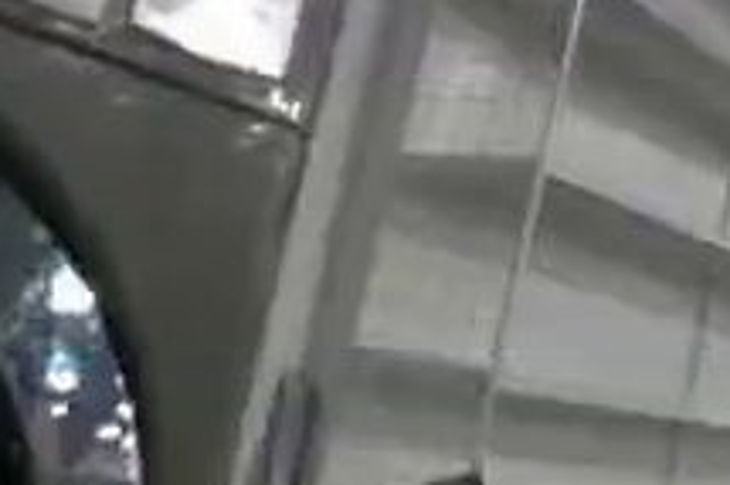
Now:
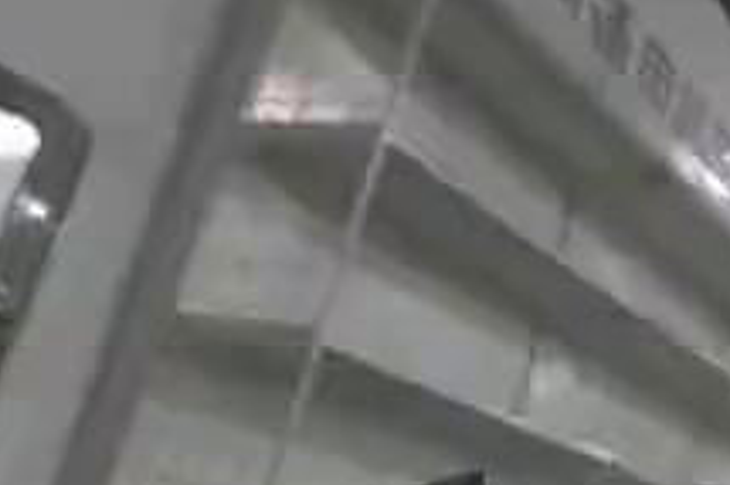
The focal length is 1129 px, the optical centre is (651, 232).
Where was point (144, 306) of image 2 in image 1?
[376, 143]
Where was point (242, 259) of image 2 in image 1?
[460, 96]
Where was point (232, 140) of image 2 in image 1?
out of view
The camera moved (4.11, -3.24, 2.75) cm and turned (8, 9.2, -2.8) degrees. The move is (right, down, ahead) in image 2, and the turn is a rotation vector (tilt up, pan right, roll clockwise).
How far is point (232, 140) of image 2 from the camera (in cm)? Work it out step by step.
Same point in image 1: out of view, so can't triangulate
Depth by eye ≈ 183.7 cm
